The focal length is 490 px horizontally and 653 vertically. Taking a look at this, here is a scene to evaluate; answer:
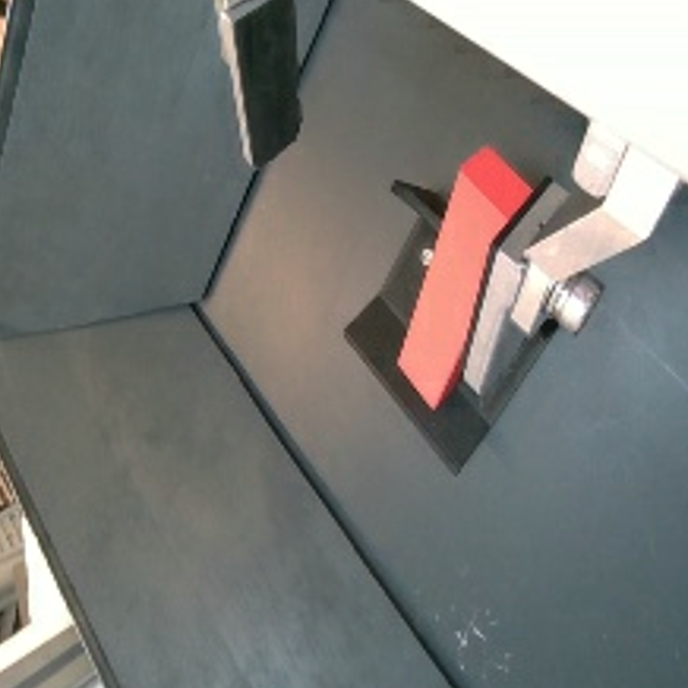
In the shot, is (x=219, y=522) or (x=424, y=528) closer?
(x=424, y=528)

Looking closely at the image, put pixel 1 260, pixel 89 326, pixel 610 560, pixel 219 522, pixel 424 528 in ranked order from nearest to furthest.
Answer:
pixel 610 560 < pixel 424 528 < pixel 219 522 < pixel 1 260 < pixel 89 326

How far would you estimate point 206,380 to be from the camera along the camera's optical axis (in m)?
0.495

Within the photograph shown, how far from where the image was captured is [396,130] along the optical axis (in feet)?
1.296

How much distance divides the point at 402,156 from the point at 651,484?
0.251m

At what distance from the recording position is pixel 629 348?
0.325 meters

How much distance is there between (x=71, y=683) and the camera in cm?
44.0

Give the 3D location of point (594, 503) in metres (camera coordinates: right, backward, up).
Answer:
(0.176, -0.344, -0.084)

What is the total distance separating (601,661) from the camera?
1.154ft

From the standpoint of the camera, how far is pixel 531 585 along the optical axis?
372 millimetres

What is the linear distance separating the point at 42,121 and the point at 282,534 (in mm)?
345

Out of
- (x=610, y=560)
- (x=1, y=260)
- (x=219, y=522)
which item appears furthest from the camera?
(x=1, y=260)

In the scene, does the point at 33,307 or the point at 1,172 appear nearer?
the point at 1,172

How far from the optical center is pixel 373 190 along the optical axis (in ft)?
1.344

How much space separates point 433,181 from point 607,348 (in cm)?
15.5

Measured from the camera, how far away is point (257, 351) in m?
0.489

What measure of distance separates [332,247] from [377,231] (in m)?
0.045

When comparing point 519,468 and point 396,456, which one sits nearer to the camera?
point 519,468

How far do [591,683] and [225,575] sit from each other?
29.4 centimetres

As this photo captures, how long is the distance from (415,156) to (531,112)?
0.090 meters

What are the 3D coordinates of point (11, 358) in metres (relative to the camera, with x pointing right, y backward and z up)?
(-0.343, -0.503, -0.011)

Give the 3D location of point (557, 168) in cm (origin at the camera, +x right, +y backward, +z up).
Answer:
(14.8, -33.8, 9.1)

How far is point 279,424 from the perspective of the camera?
1.598ft
